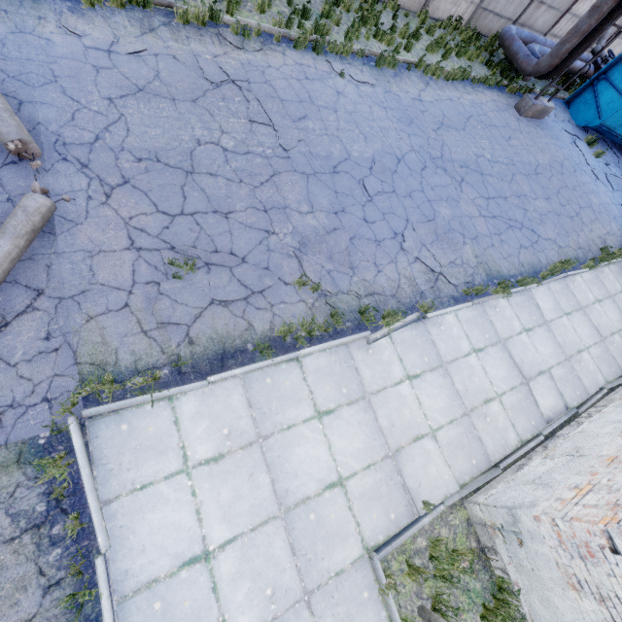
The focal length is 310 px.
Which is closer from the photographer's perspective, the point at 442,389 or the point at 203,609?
the point at 203,609

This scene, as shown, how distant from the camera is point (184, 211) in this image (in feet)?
18.2

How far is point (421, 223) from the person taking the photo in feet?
25.5

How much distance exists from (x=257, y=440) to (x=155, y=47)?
336 inches

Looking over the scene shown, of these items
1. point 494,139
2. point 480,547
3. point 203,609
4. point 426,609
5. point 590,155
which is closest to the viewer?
point 203,609

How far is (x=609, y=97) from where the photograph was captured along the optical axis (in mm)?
14102

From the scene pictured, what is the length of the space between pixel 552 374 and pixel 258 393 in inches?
281

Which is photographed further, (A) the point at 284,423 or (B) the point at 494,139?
(B) the point at 494,139

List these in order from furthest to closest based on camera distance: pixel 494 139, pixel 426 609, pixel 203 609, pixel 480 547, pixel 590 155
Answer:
1. pixel 590 155
2. pixel 494 139
3. pixel 480 547
4. pixel 426 609
5. pixel 203 609

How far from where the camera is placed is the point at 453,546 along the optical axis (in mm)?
4965

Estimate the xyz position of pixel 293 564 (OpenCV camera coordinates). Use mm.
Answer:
(-237, 3336, 4098)

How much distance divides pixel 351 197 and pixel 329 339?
365 centimetres

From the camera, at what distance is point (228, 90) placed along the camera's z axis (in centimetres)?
721

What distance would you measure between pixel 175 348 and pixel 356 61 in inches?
413

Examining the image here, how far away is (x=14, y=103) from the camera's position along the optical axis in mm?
5184

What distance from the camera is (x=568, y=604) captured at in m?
4.11

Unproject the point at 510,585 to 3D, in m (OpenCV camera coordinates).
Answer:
(3.06, 4.20, 4.76)

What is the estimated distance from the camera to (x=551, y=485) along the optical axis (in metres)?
4.82

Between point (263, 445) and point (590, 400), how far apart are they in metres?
7.85

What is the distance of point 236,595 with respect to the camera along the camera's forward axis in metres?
3.77

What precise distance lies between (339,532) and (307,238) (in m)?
4.99

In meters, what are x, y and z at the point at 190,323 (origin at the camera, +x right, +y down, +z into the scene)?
(-1.88, 0.19, 4.83)

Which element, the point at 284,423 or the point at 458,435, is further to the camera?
the point at 458,435
